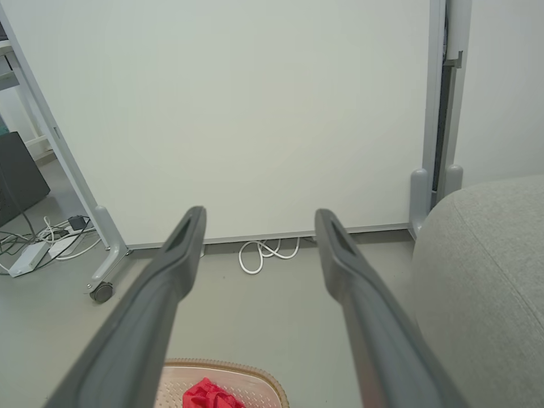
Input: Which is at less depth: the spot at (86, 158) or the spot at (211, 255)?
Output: the spot at (86, 158)
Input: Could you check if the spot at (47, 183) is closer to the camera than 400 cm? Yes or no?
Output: yes
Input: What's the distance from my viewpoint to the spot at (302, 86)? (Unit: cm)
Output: approx. 63.6 cm
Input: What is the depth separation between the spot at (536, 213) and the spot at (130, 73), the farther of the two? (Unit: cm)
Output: approx. 34.4 cm
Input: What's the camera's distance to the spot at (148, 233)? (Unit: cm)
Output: approx. 91.8 cm
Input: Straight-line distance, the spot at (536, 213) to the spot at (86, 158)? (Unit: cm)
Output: approx. 99.6 cm
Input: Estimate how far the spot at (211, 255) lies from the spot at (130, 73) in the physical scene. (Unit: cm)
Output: approx. 59.0 cm
